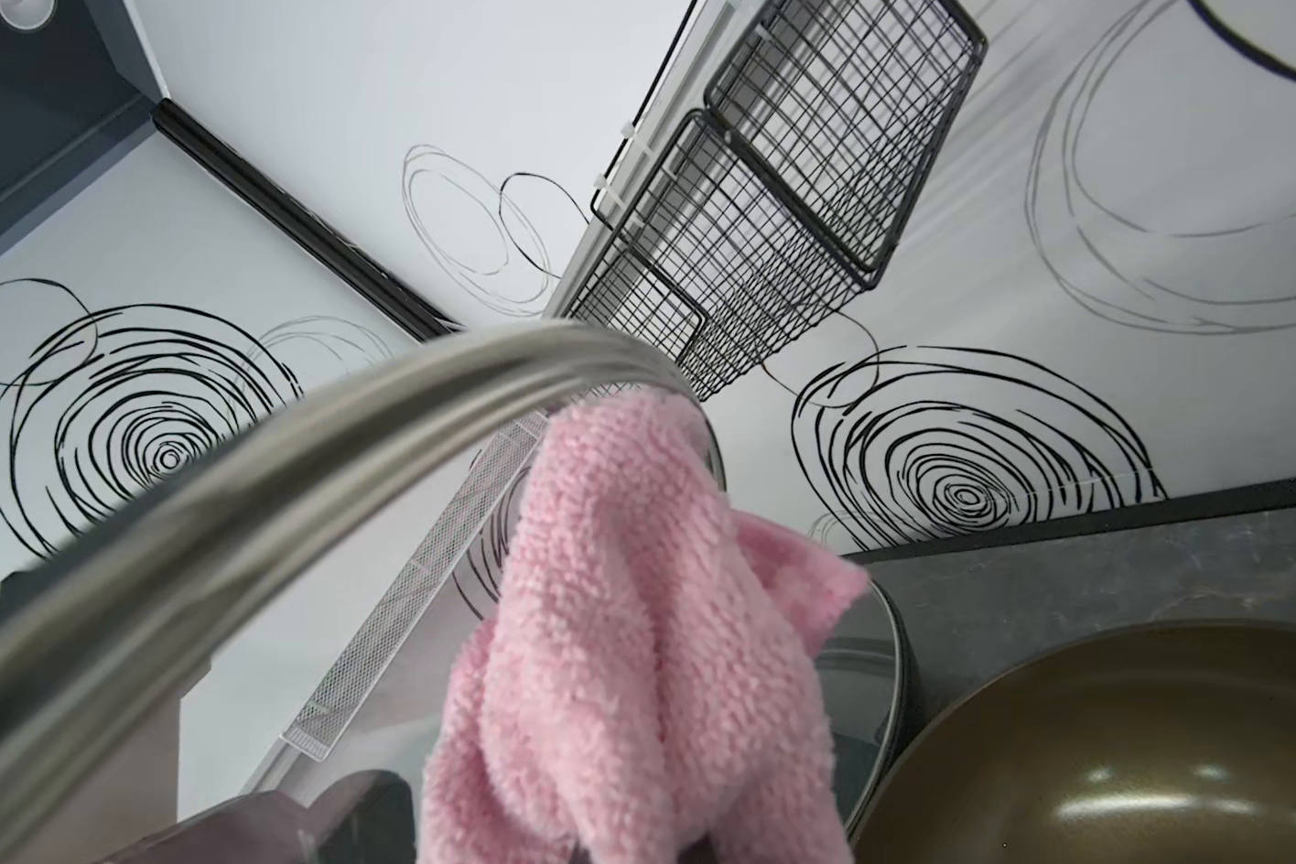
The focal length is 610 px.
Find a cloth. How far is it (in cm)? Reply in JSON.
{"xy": [617, 650], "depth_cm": 8.5}
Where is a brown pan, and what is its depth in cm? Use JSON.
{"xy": [1207, 839], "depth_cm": 28.1}
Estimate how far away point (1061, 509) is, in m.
0.516
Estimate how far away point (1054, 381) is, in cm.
44.0
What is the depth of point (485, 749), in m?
0.093
